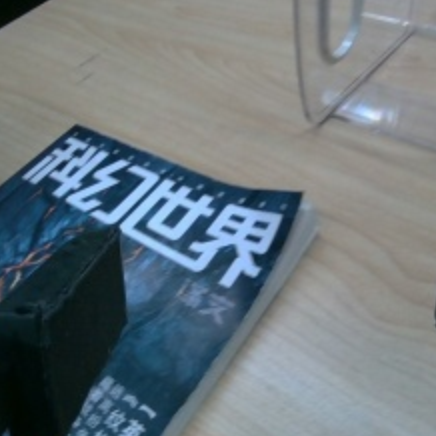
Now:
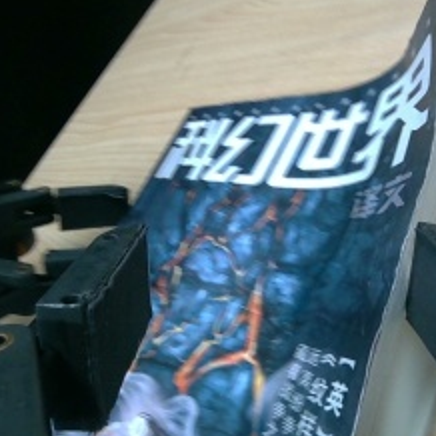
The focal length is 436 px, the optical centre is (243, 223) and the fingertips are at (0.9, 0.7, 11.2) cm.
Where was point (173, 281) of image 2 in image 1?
[10, 285]
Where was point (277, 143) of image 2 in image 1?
[138, 195]
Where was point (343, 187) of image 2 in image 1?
[175, 263]
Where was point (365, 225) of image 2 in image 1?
[185, 311]
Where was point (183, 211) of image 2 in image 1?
[39, 222]
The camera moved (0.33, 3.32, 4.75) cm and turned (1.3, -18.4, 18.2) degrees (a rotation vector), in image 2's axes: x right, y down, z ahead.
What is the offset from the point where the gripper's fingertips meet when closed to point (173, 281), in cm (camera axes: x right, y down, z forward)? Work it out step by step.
Match in image 1: (10, 285)
Lens distortion: small
Corrected for the turn = (10, 285) rotated by (-1.3, 18.4, -18.2) degrees = (194, 331)
Shift in y = 331 − 281 = 50 px
Pixels from centre = 331 − 223 = 108 px
Depth = (focal length × move down − pixels from centre × move ahead) ÷ shift = (436 × 3.32 − 108 × 4.75) ÷ 50 = (1447.52 − 513) ÷ 50 = 934.52 ÷ 50 = 18.7 cm
Right of the camera = (x − centre x) × depth ÷ focal length = (173 − 243) × 18.7 ÷ 436 = -3.0 cm
Down from the camera = (y − centre y) × depth ÷ focal length = (281 − 223) × 18.7 ÷ 436 = 2.5 cm
Offset = (right, down, depth) − fingertips = (-3.0, 2.5, 18.7) − (0.9, 0.7, 11.2) = (-3.9, 1.8, 7.5) cm
Would closing now pinch that exact spot? no
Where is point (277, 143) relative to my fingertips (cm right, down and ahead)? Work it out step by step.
Match in image 1: (138, 195)
Lens distortion: small
Corrected for the turn = (138, 195) rotated by (-1.3, 18.4, -18.2) degrees = (276, 217)
Shift in y = 217 − 143 = 74 px
Pixels from centre = 217 − 223 = -6 px
Depth = (focal length × move down − pixels from centre × move ahead) ÷ shift = (436 × 3.32 − (-6) × 4.75) ÷ 74 = (1447.52 − (-28.5)) ÷ 74 = 1476.02 ÷ 74 = 19.9 cm
Right of the camera = (x − centre x) × depth ÷ focal length = (277 − 243) × 19.9 ÷ 436 = 1.6 cm
Down from the camera = (y − centre y) × depth ÷ focal length = (143 − 223) × 19.9 ÷ 436 = -3.7 cm
Offset = (right, down, depth) − fingertips = (1.6, -3.7, 19.9) − (0.9, 0.7, 11.2) = (0.7, -4.4, 8.7) cm
Would closing now pinch that exact spot? no
